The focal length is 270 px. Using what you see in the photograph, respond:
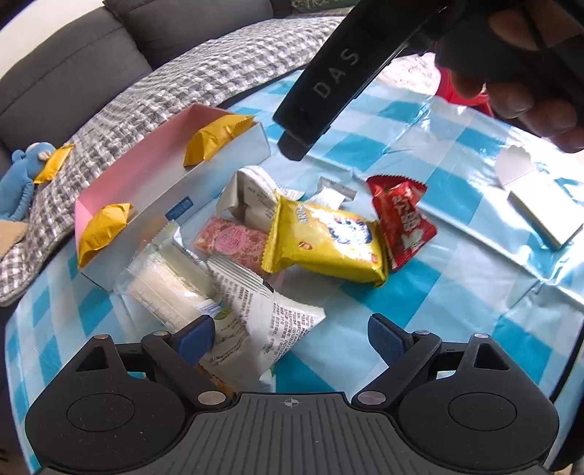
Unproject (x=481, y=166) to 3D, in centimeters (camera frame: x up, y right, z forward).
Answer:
(9.1, 19.9, 22.7)

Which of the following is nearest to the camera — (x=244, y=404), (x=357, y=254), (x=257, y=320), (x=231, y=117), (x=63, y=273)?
(x=244, y=404)

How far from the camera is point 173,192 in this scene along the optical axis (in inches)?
9.89

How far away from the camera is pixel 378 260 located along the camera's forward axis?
0.599 feet

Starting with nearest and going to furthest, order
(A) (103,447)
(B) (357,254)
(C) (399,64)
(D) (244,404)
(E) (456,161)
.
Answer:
(A) (103,447), (D) (244,404), (B) (357,254), (E) (456,161), (C) (399,64)

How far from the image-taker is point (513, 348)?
13.3cm

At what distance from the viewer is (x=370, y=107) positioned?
12.90 inches

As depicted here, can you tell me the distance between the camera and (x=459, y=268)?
0.584ft

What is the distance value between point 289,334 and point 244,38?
0.776 meters

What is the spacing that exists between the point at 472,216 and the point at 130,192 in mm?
435

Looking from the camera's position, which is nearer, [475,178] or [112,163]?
[475,178]

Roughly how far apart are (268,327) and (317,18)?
92.3cm

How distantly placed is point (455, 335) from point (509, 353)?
46 millimetres

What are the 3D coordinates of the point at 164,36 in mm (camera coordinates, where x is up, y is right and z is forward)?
(749, -445, 641)

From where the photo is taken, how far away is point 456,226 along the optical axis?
0.197 metres

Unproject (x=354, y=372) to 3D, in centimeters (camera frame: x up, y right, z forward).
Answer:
(-7.5, 3.9, 15.8)

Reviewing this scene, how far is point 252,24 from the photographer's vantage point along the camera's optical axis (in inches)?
31.24

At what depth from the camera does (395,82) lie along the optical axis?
1.505 ft

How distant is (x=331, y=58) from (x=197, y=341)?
0.124 m

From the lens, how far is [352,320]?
0.585 ft

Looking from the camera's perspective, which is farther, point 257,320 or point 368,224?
point 368,224

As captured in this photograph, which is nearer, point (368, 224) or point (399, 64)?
point (368, 224)

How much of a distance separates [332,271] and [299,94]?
0.118 metres
